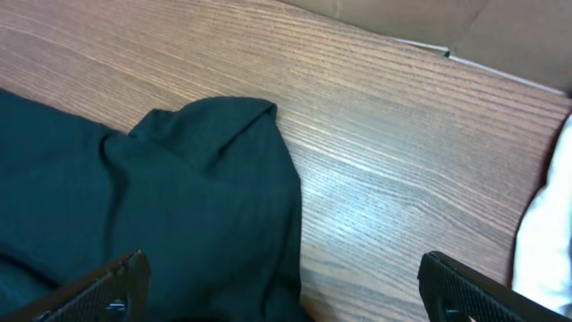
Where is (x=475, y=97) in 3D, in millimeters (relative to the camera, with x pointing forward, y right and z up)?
(309, 207, 67)

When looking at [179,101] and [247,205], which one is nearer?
[247,205]

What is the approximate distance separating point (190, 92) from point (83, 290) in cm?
30.5

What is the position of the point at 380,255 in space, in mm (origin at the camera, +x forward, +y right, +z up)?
(280, 94, -93)

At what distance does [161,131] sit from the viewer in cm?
30.2

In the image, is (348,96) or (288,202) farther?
(348,96)

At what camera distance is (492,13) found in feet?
0.915

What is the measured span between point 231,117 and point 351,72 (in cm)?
14.5

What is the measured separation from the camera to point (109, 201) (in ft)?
1.023

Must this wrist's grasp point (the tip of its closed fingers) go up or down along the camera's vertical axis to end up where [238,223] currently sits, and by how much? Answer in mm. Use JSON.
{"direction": "down", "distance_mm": 29}

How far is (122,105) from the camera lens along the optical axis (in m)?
0.347

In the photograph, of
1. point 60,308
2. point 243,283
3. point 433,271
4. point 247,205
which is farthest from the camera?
point 247,205

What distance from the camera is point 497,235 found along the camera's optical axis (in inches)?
10.81

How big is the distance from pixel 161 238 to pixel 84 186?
10.9 cm

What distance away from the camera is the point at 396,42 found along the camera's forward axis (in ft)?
1.094

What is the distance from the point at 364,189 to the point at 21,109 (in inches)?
16.51

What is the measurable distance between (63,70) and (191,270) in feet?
1.002

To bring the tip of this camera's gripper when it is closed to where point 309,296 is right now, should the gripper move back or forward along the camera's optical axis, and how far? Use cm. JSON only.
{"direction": "forward", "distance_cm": 18.2}

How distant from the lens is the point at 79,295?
64mm

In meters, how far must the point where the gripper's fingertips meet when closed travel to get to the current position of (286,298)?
0.195

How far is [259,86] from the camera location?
1.103 ft

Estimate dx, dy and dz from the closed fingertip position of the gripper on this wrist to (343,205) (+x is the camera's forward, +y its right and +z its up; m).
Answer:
(0.200, 0.061, -0.011)

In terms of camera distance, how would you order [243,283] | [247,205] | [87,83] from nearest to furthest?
[243,283] → [247,205] → [87,83]

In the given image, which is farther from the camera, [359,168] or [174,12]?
[174,12]

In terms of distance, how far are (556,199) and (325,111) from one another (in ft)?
0.748

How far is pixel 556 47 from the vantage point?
0.286 metres

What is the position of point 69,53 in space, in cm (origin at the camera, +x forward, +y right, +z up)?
(37.3, -27.8, 13.8)
